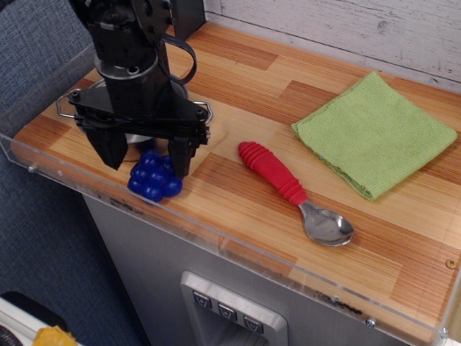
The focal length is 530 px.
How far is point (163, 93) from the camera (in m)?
0.39
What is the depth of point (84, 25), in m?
0.33
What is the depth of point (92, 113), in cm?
39.0
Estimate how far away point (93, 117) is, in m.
0.39
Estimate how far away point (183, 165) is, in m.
0.40
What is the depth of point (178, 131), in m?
0.39
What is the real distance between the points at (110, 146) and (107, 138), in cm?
0.9
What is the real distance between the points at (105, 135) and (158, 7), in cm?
11.8
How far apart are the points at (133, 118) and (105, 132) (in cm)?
3.4
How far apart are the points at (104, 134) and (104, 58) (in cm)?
7.7
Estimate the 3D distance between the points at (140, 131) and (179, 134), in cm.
3.4
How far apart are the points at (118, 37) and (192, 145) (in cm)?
10.8
